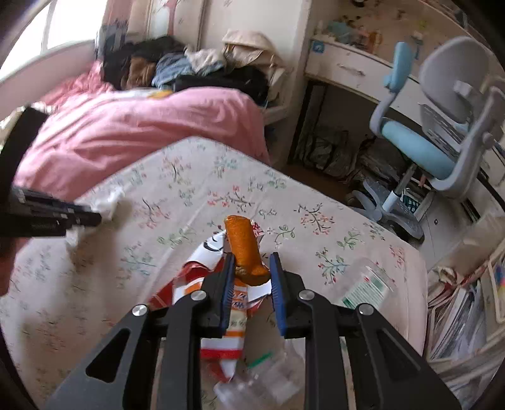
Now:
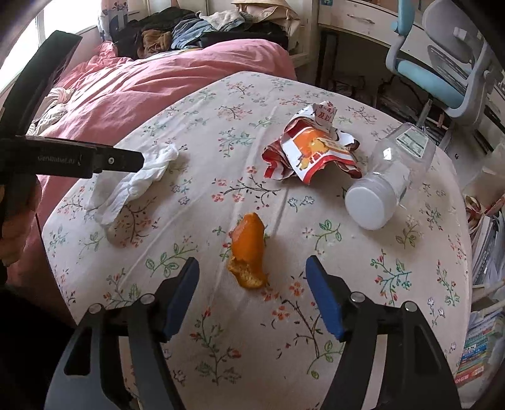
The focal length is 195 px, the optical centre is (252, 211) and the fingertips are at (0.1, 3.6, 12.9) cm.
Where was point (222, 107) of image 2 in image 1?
[143, 202]
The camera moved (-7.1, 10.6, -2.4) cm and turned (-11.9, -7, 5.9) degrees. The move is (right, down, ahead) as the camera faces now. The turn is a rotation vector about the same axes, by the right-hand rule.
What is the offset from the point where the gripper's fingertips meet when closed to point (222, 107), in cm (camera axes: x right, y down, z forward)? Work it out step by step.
Same point in image 1: (143, 202)
Lens distortion: too large to triangulate
Estimated depth: about 25.2 cm
Right of the camera: about -4.3 cm
Down from the camera: about -15.2 cm
Offset = (right, down, depth) - fingertips = (-4.3, -15.2, 25.2) - (0.1, 3.6, 12.9) = (-4.4, -18.8, 12.3) cm
Between the fingers? no
